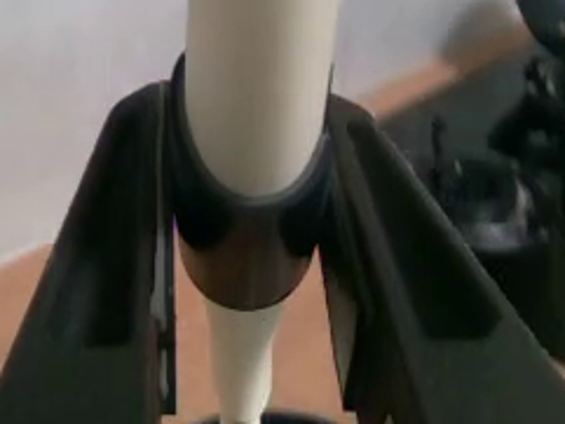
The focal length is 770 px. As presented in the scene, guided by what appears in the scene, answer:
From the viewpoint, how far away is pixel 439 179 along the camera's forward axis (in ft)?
3.073

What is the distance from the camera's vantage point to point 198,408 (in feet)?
1.949

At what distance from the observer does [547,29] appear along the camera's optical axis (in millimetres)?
1105

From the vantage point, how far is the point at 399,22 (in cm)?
116.6

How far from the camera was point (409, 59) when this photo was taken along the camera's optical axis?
1.234 m

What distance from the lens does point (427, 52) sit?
126.6 cm

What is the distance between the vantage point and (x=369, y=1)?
108.6 cm

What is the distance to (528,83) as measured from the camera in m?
1.123

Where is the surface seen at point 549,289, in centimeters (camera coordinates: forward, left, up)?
(80.7, -26.3, -7.5)

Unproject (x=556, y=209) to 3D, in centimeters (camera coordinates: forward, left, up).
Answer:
(91.0, -30.6, 0.5)

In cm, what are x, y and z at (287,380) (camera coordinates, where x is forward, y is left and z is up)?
(64.7, -0.1, -13.8)

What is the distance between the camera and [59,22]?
28.05 inches
